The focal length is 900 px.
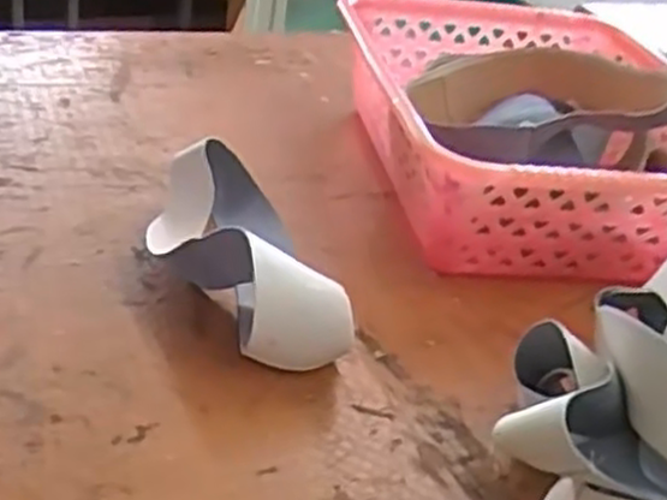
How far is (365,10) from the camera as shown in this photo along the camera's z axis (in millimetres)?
957

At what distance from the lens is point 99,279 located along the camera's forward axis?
2.166 ft

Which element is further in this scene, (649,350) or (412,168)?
(412,168)

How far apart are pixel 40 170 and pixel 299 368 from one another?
340mm

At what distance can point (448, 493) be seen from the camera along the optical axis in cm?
53.8

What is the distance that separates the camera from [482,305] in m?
0.716

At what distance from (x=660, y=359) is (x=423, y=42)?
57.7 centimetres

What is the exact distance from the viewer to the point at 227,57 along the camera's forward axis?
3.488 ft

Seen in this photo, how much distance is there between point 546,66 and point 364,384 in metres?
0.364

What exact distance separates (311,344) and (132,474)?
144 mm

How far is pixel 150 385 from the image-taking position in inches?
22.53

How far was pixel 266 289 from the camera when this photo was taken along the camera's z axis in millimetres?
581

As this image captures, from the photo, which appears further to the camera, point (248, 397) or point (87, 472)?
point (248, 397)

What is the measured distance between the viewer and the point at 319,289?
580 mm

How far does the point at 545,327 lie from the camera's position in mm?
547

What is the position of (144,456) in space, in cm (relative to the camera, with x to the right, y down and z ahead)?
(-11.1, 12.2, 52.4)

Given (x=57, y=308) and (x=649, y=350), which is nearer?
(x=649, y=350)

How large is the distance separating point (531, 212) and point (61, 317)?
0.353 meters

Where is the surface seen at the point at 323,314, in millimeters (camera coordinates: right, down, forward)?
(-7, 41, 581)

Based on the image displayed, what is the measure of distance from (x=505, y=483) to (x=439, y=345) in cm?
13.1

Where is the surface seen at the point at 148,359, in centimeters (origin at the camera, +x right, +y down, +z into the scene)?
(-12.3, 7.3, 59.3)

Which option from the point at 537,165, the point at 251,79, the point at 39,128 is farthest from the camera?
the point at 251,79

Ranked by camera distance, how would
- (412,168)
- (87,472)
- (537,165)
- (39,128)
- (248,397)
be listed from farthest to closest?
(39,128) > (412,168) > (537,165) > (248,397) > (87,472)
